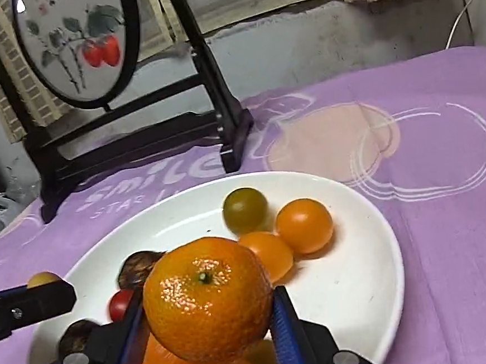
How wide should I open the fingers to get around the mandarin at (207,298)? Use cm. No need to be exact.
Around 4 centimeters.
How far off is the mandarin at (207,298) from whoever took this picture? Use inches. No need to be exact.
Around 4 inches.
